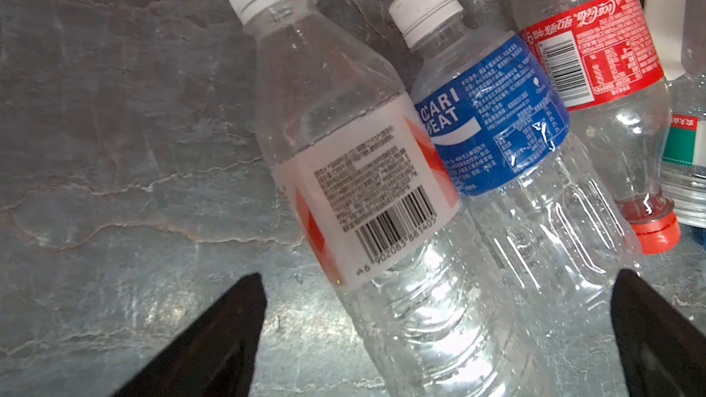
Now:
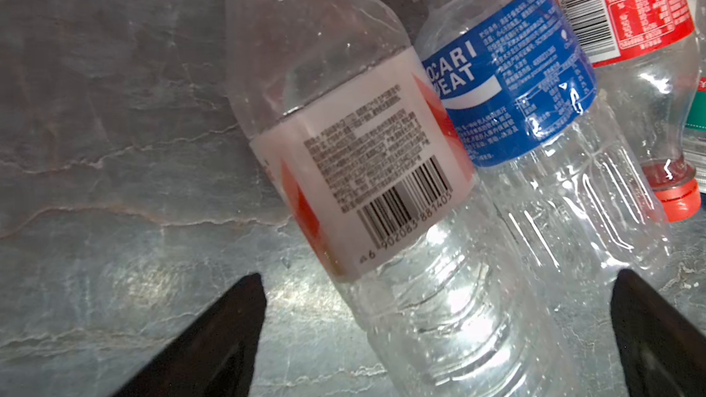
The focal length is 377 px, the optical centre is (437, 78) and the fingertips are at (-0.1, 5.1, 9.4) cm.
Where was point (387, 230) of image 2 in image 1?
[380, 247]
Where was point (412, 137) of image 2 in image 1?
[402, 169]
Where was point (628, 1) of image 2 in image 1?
[599, 53]
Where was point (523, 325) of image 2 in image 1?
[500, 338]
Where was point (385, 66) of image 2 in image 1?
[381, 110]
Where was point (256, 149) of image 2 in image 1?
[276, 177]
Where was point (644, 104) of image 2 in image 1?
[619, 143]
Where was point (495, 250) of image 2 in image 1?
[475, 269]
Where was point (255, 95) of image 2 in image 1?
[277, 133]
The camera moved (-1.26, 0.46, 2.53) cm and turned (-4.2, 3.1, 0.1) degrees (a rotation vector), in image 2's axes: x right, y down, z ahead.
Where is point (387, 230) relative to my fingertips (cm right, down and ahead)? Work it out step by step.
Same point in image 1: (380, 247)
Lens distortion: small
Corrected for the turn = (380, 247) rotated by (4.2, -3.1, -0.1) degrees = (361, 216)
Shift in x = 361 - 387 = -26 px
Pixels from centre = 361 - 437 = -76 px
Depth = (focal length × move right - pixels from centre × move ahead) / shift = (377 × (-1.26) - (-76) × 2.53) / (-26) = (-475.02 - (-192.28)) / (-26) = -282.74 / (-26) = 10.9 cm
Right of the camera ≈ -1.5 cm
Down from the camera ≈ 4.1 cm
Offset = (right, down, depth) - fingertips = (-1.5, 4.1, 10.9) - (-0.1, 5.1, 9.4) = (-1.4, -1.0, 1.5) cm
Between the fingers? no
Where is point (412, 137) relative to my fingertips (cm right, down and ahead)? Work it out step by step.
Same point in image 1: (402, 169)
Lens distortion: small
Corrected for the turn = (402, 169) rotated by (4.2, -3.1, -0.1) degrees = (382, 141)
Shift in x = 382 - 412 = -30 px
Pixels from centre = 382 - 437 = -55 px
Depth = (focal length × move right - pixels from centre × move ahead) / shift = (377 × (-1.26) - (-55) × 2.53) / (-30) = (-475.02 - (-139.15)) / (-30) = -335.87 / (-30) = 11.2 cm
Right of the camera ≈ -0.8 cm
Down from the camera ≈ 1.6 cm
Offset = (right, down, depth) - fingertips = (-0.8, 1.6, 11.2) - (-0.1, 5.1, 9.4) = (-0.7, -3.5, 1.8) cm
Between the fingers? no
